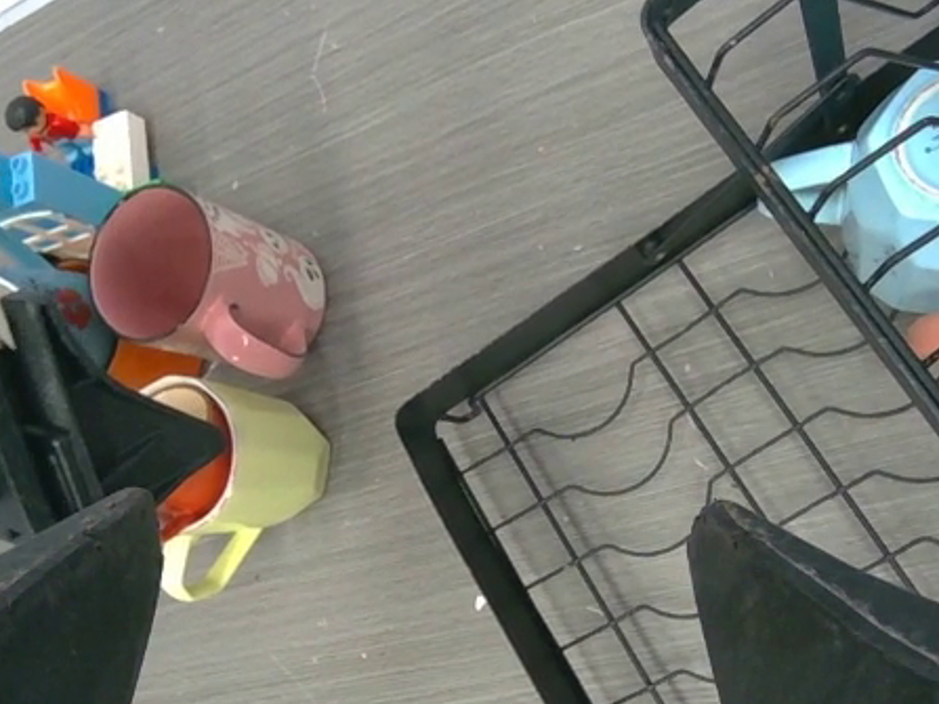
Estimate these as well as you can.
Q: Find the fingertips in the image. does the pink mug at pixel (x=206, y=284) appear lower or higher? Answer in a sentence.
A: In the image, the pink mug at pixel (x=206, y=284) appears higher than the fingertips.
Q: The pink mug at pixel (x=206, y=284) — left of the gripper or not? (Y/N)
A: Y
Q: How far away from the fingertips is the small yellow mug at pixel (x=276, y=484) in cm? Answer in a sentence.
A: The small yellow mug at pixel (x=276, y=484) is located 36.0 centimetres from the end effector's fingertips.
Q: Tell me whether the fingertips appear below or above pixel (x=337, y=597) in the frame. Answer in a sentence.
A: The fingertips appear above pixel (x=337, y=597) in the frame.
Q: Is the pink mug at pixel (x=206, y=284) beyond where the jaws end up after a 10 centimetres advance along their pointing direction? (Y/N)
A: Y
